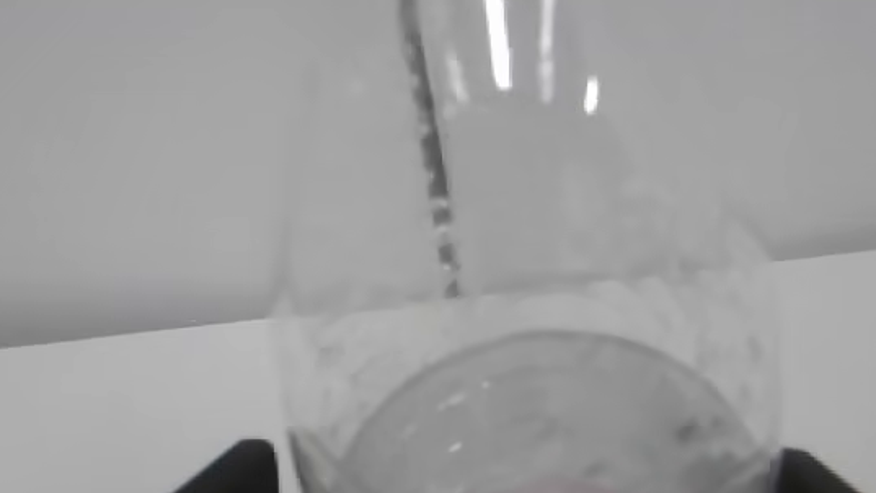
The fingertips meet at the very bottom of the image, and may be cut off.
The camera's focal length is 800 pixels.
(1) By how much, and which way, is the bottle off to the side of the gripper?
A) right: 2.5 cm
B) left: 2.5 cm
Solution: A) right: 2.5 cm
(2) What's the remaining forward stroke to the bottle?
A) 15.0 cm
B) 26.6 cm
C) 8.5 cm
D) 47.2 cm
Solution: B) 26.6 cm
